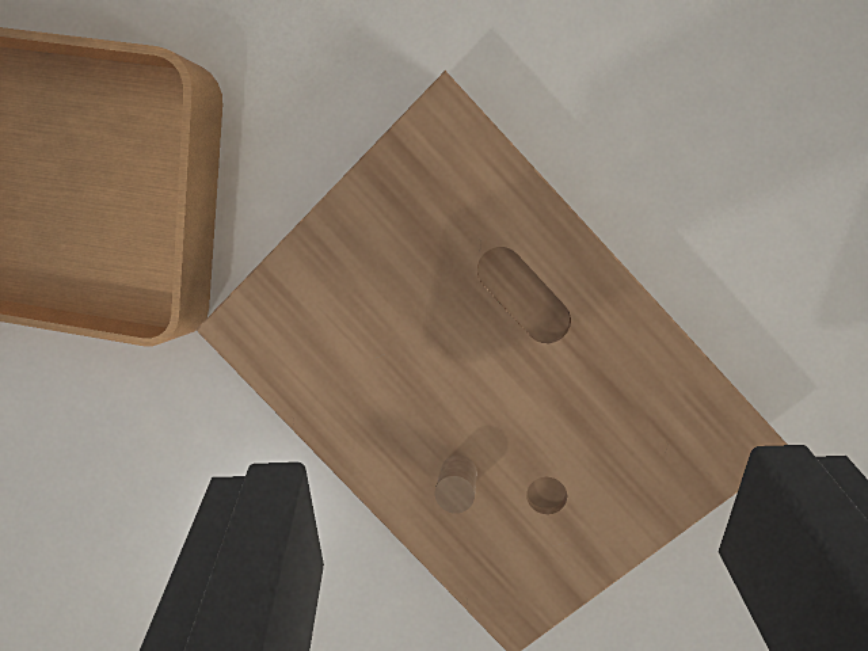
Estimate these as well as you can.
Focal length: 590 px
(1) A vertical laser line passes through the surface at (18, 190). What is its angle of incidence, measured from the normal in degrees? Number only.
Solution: 0
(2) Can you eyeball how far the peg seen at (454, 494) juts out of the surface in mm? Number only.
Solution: 12
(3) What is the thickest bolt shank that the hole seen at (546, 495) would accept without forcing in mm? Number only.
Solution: 10
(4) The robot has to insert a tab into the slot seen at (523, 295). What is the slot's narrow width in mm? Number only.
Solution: 11
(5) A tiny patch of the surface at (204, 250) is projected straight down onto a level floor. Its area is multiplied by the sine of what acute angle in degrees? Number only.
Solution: 0
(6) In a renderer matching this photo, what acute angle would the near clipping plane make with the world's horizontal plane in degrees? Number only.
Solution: 12
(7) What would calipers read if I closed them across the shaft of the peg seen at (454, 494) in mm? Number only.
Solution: 9
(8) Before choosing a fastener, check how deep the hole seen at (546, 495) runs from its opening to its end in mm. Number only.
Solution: 3
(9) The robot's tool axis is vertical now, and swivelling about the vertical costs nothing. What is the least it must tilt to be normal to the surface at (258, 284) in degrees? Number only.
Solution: 0
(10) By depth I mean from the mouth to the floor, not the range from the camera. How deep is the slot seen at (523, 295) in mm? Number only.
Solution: 3
